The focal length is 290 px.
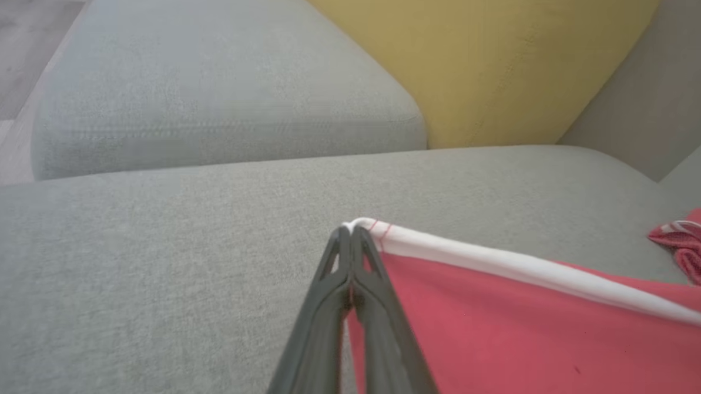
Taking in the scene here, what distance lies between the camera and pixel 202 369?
0.404 feet

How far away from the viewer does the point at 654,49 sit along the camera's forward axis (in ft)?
1.62

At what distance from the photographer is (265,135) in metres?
0.37

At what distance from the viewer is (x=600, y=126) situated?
580 mm

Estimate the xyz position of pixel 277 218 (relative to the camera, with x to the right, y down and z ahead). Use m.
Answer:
(-0.052, 0.015, 0.202)

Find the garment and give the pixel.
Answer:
(502,339)

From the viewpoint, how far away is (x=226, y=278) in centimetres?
15.9

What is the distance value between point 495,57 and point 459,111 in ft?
0.32

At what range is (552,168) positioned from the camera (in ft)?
1.22

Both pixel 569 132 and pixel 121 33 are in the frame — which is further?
pixel 569 132

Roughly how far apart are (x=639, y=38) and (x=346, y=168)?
2.071 ft

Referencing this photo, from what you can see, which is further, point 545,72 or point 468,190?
point 545,72

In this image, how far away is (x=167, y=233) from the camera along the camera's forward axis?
0.18 metres

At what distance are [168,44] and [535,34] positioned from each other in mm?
520

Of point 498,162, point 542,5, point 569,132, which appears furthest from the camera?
point 569,132

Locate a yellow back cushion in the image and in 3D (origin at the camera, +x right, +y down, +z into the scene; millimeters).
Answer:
(490, 57), at (217, -217, 449)

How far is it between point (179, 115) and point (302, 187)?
0.672 feet

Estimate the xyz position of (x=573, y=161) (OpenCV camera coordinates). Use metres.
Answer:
(0.327, -0.053, 0.417)

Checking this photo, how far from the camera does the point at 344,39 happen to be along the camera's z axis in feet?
2.14
